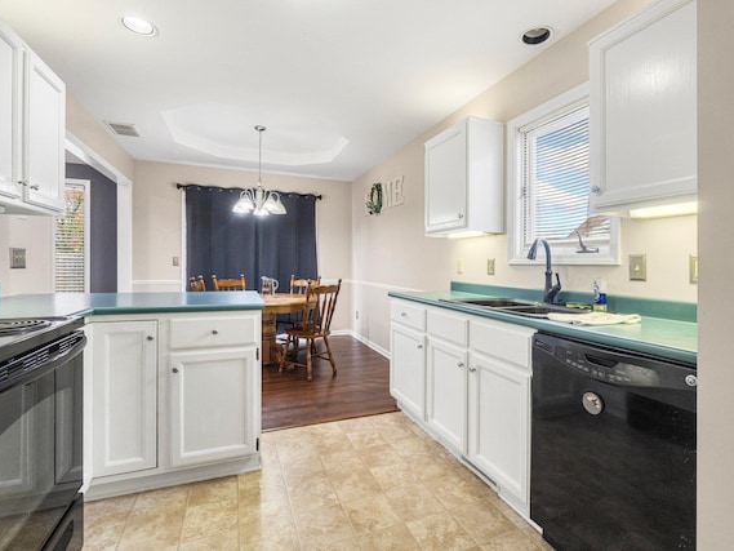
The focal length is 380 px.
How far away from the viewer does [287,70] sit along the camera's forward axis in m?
2.56

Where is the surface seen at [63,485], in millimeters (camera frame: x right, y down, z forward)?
(-1052, 729, 1287)

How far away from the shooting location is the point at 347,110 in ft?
10.5

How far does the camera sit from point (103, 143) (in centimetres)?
361

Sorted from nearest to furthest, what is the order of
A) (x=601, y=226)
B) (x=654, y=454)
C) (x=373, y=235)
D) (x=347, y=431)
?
1. (x=654, y=454)
2. (x=601, y=226)
3. (x=347, y=431)
4. (x=373, y=235)

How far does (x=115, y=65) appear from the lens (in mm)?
2479

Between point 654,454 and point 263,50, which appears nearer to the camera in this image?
point 654,454

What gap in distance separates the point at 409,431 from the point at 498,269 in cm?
128

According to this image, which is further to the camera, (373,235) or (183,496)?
(373,235)

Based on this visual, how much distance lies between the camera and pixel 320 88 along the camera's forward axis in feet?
9.21

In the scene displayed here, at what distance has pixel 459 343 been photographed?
6.72ft

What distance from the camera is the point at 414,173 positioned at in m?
3.90

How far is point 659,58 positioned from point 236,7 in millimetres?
1927

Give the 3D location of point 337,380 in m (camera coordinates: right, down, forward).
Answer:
(-0.29, 1.00, 3.58)

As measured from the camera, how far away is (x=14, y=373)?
3.28ft

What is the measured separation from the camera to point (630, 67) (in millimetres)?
1534

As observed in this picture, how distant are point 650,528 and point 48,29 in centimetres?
353

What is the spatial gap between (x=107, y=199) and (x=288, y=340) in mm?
3018

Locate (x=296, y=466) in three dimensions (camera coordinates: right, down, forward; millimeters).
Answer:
(-396, 1063, 2083)

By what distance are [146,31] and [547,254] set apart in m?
2.62

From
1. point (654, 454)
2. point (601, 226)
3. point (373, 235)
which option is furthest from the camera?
point (373, 235)

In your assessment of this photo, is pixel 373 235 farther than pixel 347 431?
Yes

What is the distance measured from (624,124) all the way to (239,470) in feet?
8.07
